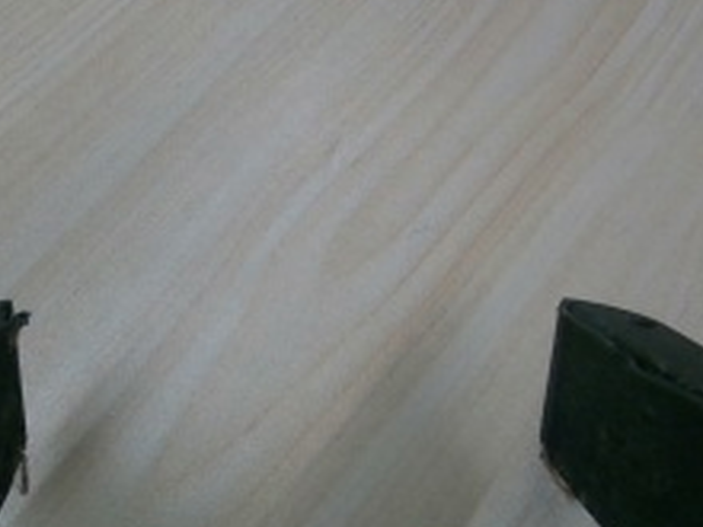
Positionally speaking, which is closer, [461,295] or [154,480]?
[154,480]

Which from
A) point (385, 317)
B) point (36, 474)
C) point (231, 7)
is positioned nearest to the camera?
point (36, 474)

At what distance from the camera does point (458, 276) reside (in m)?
0.135

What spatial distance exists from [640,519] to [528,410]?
4.2 centimetres

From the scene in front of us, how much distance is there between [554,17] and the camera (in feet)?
0.549

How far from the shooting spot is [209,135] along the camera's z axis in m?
0.141

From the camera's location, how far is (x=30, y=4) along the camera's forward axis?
149 millimetres

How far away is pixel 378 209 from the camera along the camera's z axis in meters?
0.139

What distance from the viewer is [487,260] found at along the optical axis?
5.42 inches

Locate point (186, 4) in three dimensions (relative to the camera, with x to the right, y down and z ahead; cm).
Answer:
(-3.7, -5.9, 15.5)

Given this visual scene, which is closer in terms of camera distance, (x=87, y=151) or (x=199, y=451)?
(x=199, y=451)

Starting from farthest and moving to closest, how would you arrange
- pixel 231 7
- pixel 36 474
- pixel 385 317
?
pixel 231 7
pixel 385 317
pixel 36 474

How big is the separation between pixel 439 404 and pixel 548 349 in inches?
0.91

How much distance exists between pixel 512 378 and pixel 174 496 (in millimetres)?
62

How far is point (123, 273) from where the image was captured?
125 mm

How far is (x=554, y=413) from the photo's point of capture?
10.6 centimetres

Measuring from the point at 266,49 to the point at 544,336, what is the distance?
8.3 centimetres

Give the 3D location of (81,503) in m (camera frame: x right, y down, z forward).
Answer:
(-0.044, 0.039, 0.106)

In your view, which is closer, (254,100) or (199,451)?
(199,451)

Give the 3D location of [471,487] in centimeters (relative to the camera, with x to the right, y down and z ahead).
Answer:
(1.9, 3.7, 11.8)

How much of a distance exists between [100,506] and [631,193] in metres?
0.117

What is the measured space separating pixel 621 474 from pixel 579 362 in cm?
1.4

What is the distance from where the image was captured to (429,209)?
141mm
